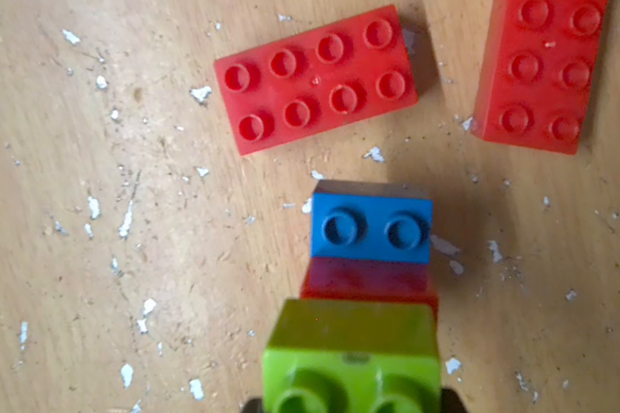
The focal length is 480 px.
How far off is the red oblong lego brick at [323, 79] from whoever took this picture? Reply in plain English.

Along the camera's viewing axis, the red oblong lego brick at [323, 79] is 15.8 cm out.

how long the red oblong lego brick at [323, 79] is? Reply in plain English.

From one end to the other, the red oblong lego brick at [323, 79] is roughly 6.2 cm.

